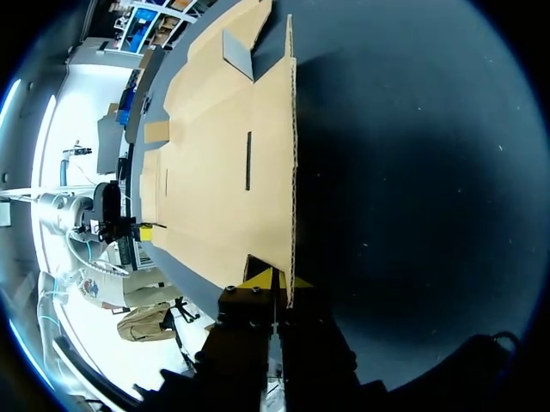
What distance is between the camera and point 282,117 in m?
0.105

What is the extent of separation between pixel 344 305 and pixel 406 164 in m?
0.081

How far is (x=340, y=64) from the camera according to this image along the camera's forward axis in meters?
0.081

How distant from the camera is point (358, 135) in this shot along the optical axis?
0.265ft

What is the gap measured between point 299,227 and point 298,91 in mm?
87

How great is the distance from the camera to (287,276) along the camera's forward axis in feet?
0.310

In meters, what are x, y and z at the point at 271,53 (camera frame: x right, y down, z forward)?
(-0.004, -0.130, 0.113)

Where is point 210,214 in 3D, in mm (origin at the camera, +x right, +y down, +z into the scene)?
(-61, 7, 159)

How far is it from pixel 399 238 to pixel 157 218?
0.344m

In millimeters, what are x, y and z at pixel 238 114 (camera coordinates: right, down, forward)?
(-32, -76, 135)

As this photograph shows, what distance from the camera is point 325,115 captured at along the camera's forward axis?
0.091m

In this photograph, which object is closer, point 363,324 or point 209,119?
point 363,324

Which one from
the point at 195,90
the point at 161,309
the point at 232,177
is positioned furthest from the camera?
the point at 161,309

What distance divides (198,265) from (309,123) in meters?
0.176

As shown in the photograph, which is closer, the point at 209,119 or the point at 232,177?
the point at 232,177

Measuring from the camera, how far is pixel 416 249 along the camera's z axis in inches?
2.55

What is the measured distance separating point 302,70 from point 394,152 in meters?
0.082

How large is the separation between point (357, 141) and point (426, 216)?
0.167 feet

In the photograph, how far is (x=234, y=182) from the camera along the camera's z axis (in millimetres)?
137

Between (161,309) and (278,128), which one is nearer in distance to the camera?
(278,128)

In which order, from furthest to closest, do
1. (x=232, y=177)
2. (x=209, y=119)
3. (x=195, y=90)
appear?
(x=195, y=90), (x=209, y=119), (x=232, y=177)

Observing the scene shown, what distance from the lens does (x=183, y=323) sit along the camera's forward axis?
2.361m

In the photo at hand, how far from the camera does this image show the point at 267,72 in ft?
0.375
